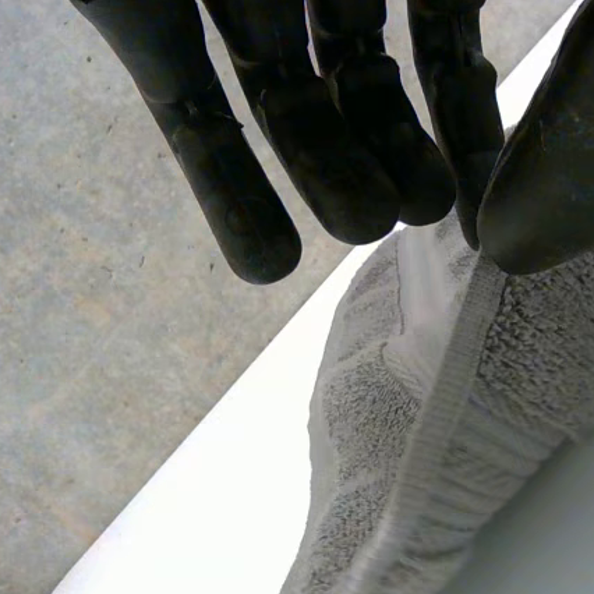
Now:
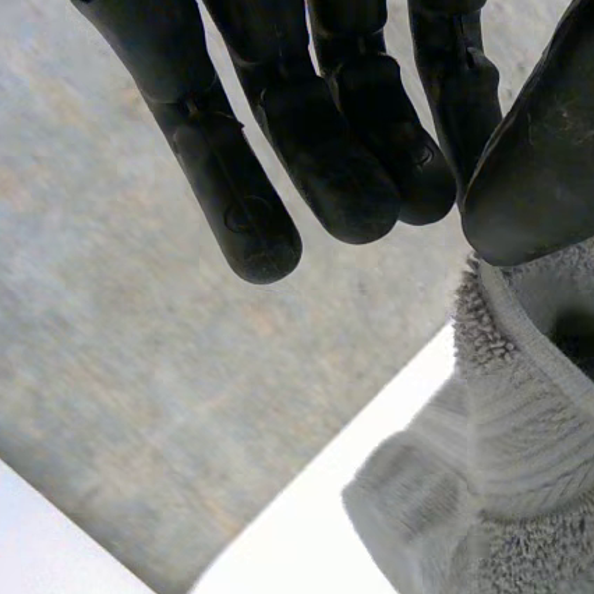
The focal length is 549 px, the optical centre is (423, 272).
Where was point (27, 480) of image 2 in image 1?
out of view
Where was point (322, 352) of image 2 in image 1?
[173, 336]
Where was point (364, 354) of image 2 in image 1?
[222, 335]
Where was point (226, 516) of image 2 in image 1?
[78, 523]
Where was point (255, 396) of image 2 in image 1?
[99, 391]
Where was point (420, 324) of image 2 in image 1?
[283, 296]
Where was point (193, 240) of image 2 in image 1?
[0, 226]
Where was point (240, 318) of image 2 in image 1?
[70, 309]
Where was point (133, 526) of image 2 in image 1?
out of view
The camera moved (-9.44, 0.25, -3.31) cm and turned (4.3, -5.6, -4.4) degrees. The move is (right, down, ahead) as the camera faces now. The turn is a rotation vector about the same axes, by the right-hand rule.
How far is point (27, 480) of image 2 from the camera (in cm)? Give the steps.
Same point in image 1: out of view, so can't triangulate
Estimated depth: about 51.7 cm
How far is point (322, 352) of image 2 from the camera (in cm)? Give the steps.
Same point in image 1: (173, 336)
Lens distortion: small
Without the rotation = (173, 336) rotated by (-4.3, 5.6, 4.4) degrees = (228, 358)
Shift in x = 228 - 322 = -94 px
Pixels from centre = 228 - 423 = -195 px
Depth = (focal length * move right - pixels from centre * move ahead) / shift = (549 * (-9.44) - (-195) * (-3.31)) / (-94) = (-5182.56 - 645.45) / (-94) = -5828.01 / (-94) = 62.0 cm
